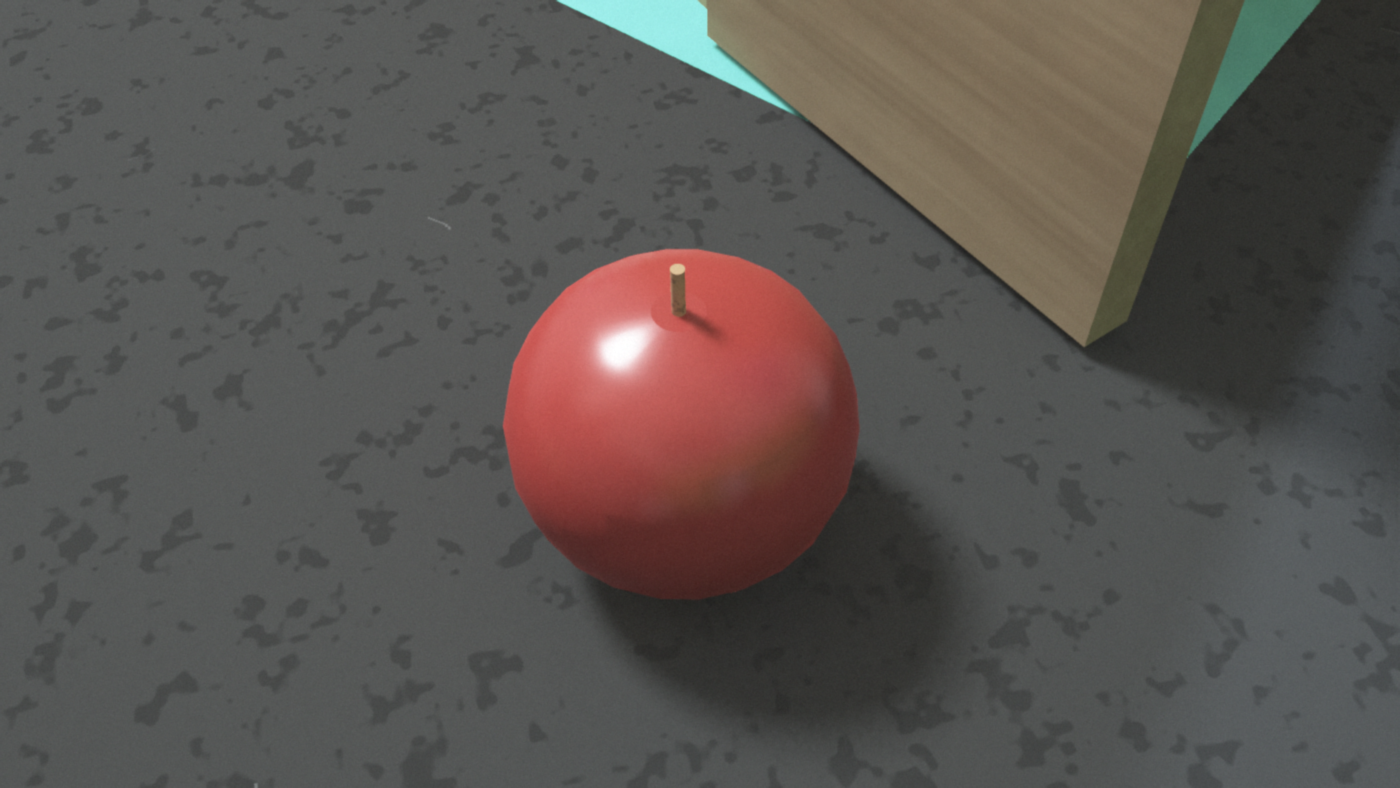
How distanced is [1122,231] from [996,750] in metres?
0.108

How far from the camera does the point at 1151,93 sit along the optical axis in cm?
23.9

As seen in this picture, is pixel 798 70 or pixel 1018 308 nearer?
pixel 1018 308

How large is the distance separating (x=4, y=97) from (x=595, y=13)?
169 millimetres

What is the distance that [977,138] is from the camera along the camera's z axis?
0.287m

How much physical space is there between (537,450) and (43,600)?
112 millimetres

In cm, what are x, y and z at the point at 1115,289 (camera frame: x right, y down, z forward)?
(9.1, -2.3, 27.9)

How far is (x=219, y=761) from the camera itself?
0.231 m

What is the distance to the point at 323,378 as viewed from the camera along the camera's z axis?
0.290 m

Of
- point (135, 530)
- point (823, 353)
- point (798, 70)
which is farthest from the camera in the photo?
point (798, 70)

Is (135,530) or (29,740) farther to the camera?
(135,530)

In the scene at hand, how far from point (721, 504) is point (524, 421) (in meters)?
0.038

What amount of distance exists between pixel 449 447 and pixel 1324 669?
18.1cm

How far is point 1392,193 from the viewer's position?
32.7 cm

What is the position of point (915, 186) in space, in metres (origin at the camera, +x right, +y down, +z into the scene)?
(0.054, -0.052, 0.316)

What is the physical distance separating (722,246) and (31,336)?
0.165m

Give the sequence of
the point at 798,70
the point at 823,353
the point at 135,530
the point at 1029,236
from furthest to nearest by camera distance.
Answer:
the point at 798,70
the point at 1029,236
the point at 135,530
the point at 823,353

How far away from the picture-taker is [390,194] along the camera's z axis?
329 millimetres

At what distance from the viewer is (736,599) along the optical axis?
25.2 cm

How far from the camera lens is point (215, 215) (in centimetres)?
32.5

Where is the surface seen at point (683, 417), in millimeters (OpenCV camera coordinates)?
(-3, 4, 209)

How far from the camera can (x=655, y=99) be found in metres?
0.354
